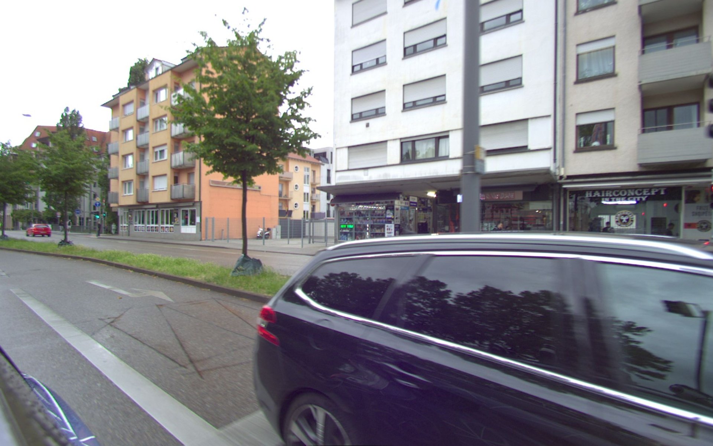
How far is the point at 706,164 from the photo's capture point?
13367mm

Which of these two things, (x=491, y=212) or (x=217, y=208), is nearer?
(x=491, y=212)

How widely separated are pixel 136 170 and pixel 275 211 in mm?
15679

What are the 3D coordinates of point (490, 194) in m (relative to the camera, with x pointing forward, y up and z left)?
(17.99, 1.28, -6.74)

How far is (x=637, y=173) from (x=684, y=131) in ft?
7.26

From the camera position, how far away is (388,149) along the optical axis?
21448 mm

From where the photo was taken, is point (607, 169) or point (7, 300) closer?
point (7, 300)

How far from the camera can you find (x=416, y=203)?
23.6 m

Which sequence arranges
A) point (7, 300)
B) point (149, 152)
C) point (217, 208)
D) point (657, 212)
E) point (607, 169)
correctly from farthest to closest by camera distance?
point (149, 152) > point (217, 208) > point (657, 212) > point (607, 169) > point (7, 300)

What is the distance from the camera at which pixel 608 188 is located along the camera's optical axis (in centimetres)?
1517

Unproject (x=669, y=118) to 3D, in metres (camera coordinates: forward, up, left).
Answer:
(14.49, 3.91, -12.46)

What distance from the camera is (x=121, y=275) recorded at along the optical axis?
11055 mm

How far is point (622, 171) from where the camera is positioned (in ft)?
48.8

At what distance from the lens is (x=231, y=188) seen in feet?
121

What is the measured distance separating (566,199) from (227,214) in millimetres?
29633

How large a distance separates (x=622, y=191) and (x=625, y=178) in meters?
0.61

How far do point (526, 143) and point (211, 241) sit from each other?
26.7 meters

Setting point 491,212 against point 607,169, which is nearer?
point 607,169

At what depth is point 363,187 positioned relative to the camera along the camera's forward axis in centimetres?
2111

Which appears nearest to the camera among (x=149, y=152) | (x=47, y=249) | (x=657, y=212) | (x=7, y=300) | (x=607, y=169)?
(x=7, y=300)

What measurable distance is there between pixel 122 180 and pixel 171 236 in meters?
11.2

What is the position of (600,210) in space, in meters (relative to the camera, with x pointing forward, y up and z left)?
(25.28, 0.71, -17.02)

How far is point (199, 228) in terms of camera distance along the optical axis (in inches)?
1345
